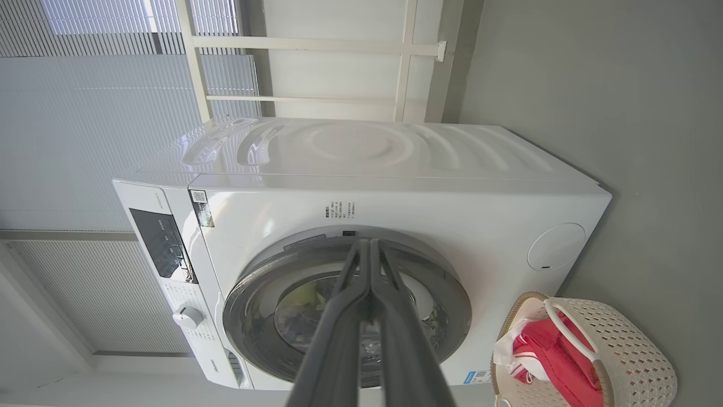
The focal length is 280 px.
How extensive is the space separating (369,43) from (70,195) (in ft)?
5.003

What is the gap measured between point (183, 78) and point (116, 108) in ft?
1.046

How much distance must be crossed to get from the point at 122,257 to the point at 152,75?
984 millimetres

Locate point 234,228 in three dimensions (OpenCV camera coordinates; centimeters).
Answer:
(-17.8, 3.5, 39.4)

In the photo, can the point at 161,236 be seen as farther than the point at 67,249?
No

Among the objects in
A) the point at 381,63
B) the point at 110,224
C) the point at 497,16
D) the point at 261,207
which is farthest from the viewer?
the point at 110,224

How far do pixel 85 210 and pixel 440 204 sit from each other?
1.702 meters

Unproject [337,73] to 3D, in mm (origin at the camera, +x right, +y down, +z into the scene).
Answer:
(-83, -500, 1055)

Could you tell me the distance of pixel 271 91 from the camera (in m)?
1.075

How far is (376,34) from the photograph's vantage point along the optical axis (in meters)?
0.994

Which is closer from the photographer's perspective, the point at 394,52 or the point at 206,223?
the point at 206,223

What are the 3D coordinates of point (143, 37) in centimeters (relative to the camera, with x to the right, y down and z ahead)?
(-79.3, -61.5, 98.2)

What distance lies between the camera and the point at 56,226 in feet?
4.364

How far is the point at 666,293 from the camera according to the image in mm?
337

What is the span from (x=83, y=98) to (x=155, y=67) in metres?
0.350

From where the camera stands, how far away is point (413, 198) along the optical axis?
384 mm

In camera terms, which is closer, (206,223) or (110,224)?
(206,223)

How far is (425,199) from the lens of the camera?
38.5 centimetres

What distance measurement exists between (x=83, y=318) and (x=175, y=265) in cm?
195.0

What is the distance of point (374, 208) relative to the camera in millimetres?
390

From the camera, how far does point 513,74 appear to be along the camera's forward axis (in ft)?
2.358

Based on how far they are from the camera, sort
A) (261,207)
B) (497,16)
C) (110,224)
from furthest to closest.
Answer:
(110,224), (497,16), (261,207)

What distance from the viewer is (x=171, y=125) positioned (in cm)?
113.3
